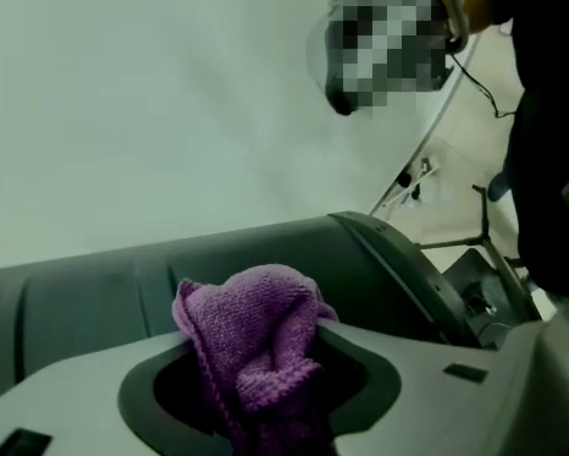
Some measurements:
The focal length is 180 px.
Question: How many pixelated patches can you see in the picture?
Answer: Just one

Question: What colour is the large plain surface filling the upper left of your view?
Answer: It is a pale greyish green.

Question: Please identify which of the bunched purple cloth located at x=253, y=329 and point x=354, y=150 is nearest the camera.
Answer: the bunched purple cloth located at x=253, y=329

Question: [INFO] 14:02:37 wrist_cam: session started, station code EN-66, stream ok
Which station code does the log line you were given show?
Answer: The station code is EN-66.

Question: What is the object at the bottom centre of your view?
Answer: It is a bunched-up purple cloth.

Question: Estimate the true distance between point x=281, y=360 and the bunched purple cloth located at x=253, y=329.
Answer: ~2.2 cm

